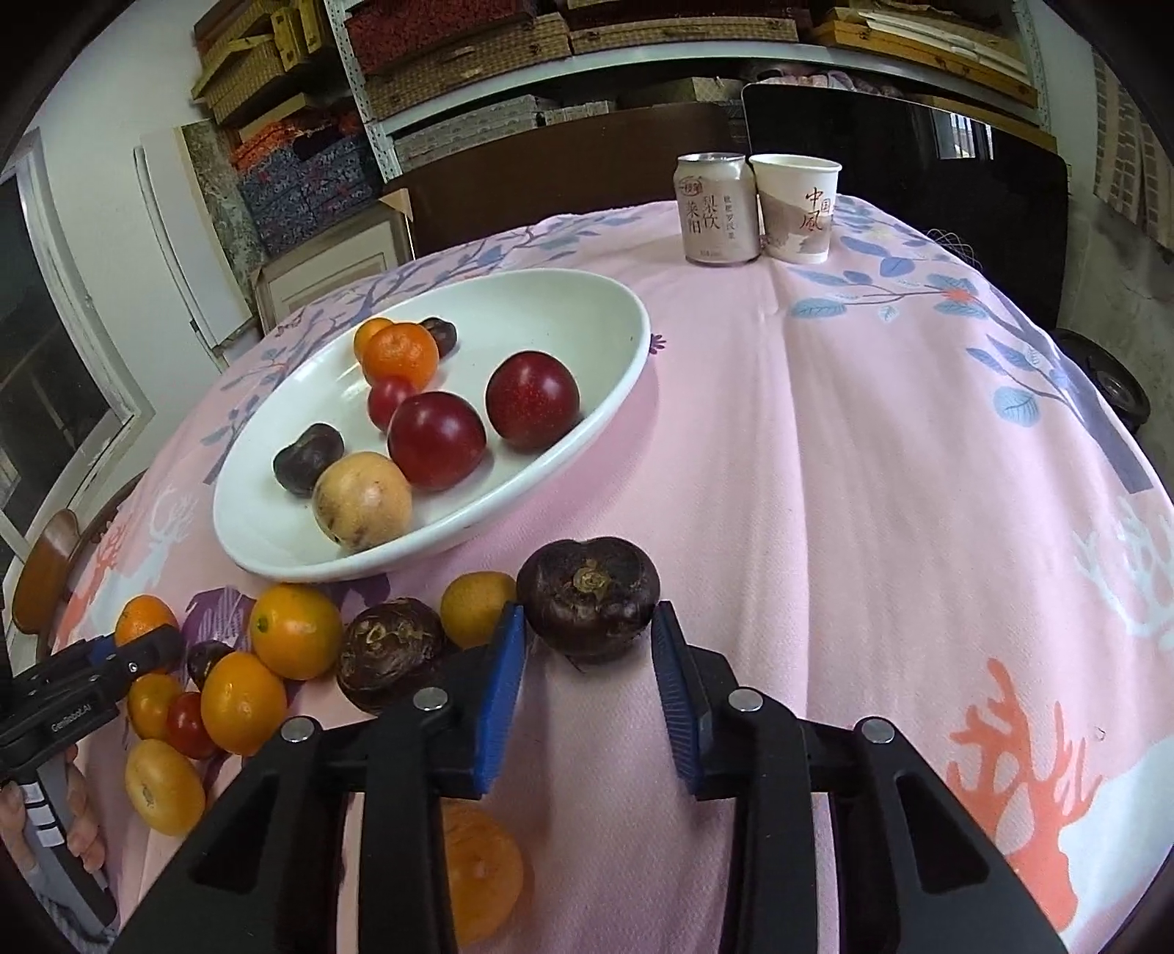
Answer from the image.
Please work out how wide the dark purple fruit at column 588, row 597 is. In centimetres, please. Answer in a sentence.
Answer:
The dark purple fruit at column 588, row 597 has a width of 3.6 cm.
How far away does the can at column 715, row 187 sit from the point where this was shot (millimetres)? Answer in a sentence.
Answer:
Along the camera's viewing axis, the can at column 715, row 187 is 260 mm out.
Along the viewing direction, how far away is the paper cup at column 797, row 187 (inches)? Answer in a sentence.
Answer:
From the viewpoint of this photo, the paper cup at column 797, row 187 is 9.4 in away.
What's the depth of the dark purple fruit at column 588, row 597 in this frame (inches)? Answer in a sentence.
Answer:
The camera sees the dark purple fruit at column 588, row 597 at a depth of 4.6 in.
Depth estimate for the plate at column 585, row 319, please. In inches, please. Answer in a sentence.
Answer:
The depth of the plate at column 585, row 319 is 9.5 in.
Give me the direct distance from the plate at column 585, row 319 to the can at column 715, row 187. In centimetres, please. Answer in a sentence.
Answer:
Taking depth into account, the plate at column 585, row 319 and the can at column 715, row 187 are 15.5 cm apart.
